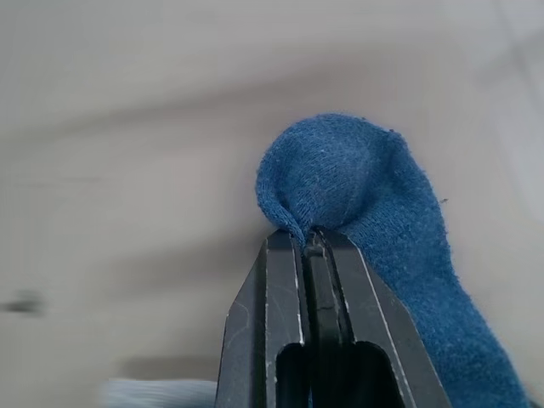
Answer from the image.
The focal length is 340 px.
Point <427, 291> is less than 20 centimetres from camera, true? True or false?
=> True
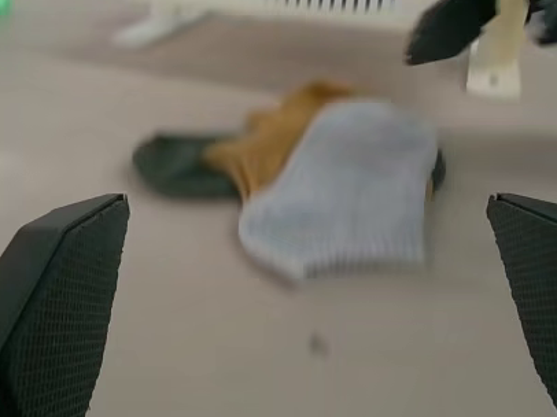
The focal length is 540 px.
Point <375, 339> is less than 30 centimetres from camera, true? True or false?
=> True
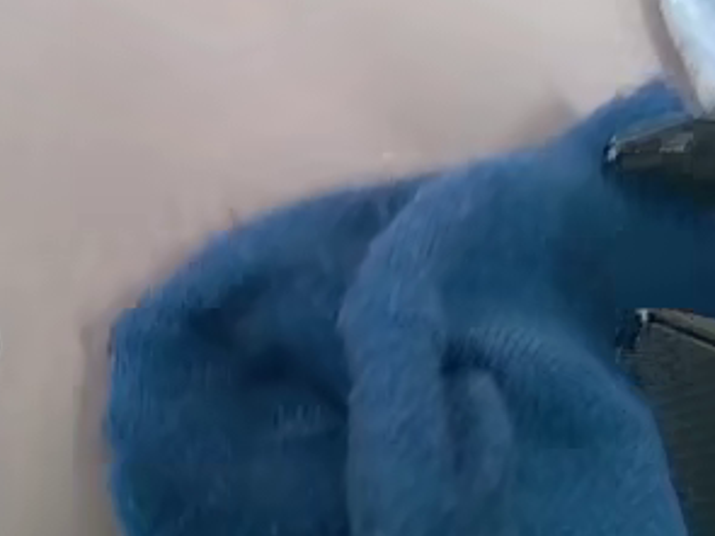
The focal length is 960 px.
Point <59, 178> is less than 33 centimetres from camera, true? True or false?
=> True
